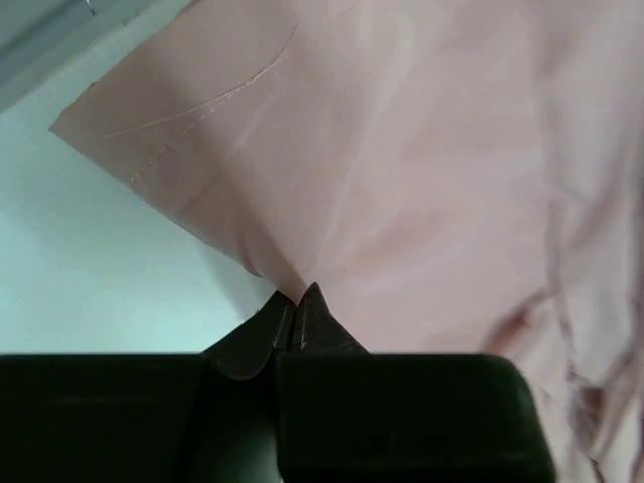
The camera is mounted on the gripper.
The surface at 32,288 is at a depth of 205 millimeters.
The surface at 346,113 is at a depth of 179 millimeters.
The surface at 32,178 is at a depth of 173 millimeters.
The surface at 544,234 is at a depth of 247 millimeters.
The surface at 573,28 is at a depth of 177 millimeters.
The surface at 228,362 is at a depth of 75 millimeters.
